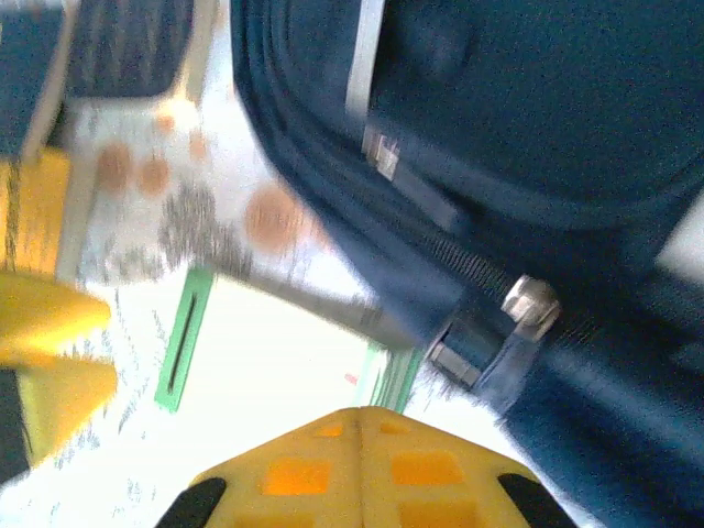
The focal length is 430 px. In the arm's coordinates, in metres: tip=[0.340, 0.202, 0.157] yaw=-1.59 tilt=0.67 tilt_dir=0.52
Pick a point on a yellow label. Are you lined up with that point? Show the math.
Yellow label: pixel (33, 187)
Spot straight below the gripper: (456, 364)
Offset right in the picture ≈ -0.305 m
Offset up in the picture ≈ 0.125 m
Picture right, in the arm's axes = (cos(yaw), sin(yaw)) = (cos(-1.59), sin(-1.59)) = (-0.019, -1.000)
Picture up, in the arm's axes = (-sin(yaw), cos(yaw)) = (1.000, -0.019)
Move = offset right * picture right + offset up * picture up = -0.305 * (-0.019, -1.000) + 0.125 * (1.000, -0.019) = (0.131, 0.303) m
Target = tip + move = (0.340, 0.202) + (0.131, 0.303) = (0.471, 0.505) m
Distance to move = sqrt(0.131^2 + 0.303^2) = 0.330 m
Lined up (within 0.02 m)? 0.330 >= 0.02, so no
